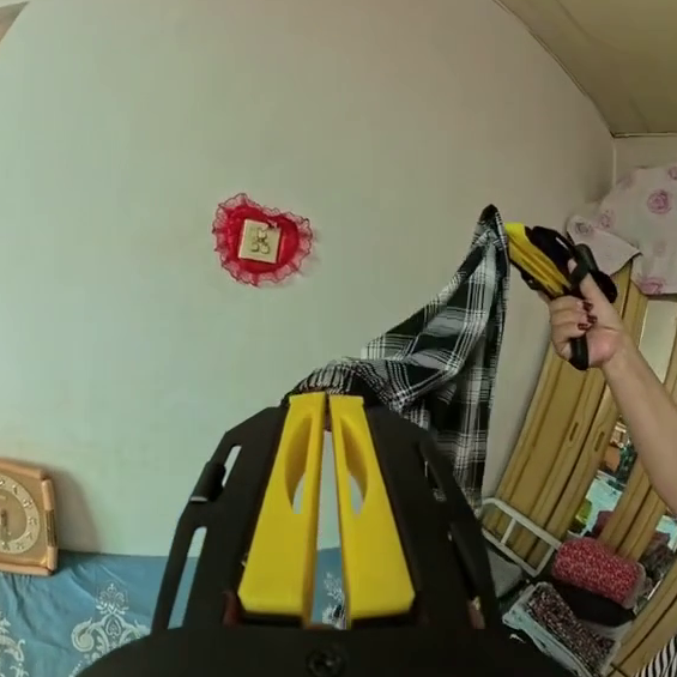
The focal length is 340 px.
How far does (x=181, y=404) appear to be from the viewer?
1089mm

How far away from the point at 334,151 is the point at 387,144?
0.252 m

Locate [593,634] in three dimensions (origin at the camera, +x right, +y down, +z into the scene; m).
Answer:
(1.000, 1.031, 0.706)

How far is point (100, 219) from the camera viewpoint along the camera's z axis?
0.921m

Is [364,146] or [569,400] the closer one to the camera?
[364,146]

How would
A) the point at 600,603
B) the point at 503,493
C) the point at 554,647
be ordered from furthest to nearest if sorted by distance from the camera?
1. the point at 503,493
2. the point at 600,603
3. the point at 554,647

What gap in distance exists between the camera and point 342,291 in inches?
52.18

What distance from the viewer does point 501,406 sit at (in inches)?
72.89

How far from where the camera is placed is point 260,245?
1.174 metres

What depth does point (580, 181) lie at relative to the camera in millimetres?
1949

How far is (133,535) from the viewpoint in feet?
3.376

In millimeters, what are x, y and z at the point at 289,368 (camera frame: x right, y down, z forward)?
(-184, 109, 1256)

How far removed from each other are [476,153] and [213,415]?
1.708m

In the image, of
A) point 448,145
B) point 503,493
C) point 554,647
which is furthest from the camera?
point 503,493

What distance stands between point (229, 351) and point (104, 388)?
458 millimetres

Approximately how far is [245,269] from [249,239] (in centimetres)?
10.8

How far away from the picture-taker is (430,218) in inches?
57.65

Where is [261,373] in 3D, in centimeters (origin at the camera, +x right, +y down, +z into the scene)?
(-28.1, 12.2, 121.2)

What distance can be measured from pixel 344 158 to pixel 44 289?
1.167m

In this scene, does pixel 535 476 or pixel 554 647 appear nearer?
pixel 554 647

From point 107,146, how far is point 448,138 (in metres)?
1.411

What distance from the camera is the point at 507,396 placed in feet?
6.137

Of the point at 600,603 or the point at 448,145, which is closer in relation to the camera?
the point at 600,603
